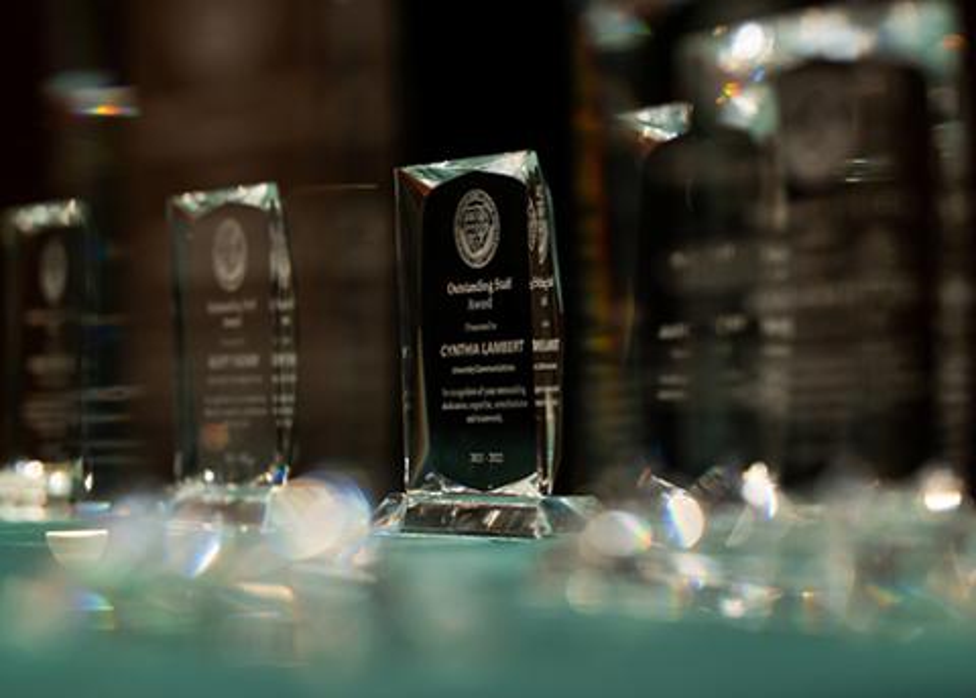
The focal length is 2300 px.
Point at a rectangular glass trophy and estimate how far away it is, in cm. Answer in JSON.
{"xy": [480, 353], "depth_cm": 119.1}
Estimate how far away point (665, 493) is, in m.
1.112
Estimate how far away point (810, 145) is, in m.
1.032
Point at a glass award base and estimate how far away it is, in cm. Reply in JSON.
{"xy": [482, 513], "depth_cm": 118.0}
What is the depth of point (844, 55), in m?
1.026
